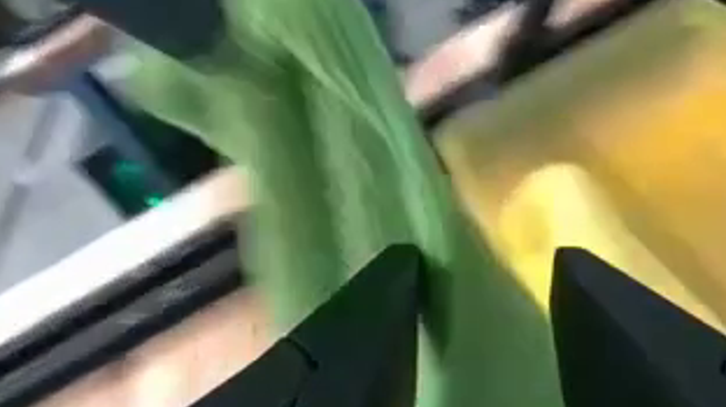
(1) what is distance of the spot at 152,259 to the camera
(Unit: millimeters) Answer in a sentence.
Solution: It's about 598 mm away.
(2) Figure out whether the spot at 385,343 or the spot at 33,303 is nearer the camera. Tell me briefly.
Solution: The spot at 385,343, by the look of it.
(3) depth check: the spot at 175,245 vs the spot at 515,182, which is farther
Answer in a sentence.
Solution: The spot at 175,245 is the more distant one.
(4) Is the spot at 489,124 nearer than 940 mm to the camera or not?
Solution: Yes.
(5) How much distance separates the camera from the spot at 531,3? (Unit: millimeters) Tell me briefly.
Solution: Looks like 473 mm.
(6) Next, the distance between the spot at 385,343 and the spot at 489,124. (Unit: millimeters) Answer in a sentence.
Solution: It comes to 390 mm.
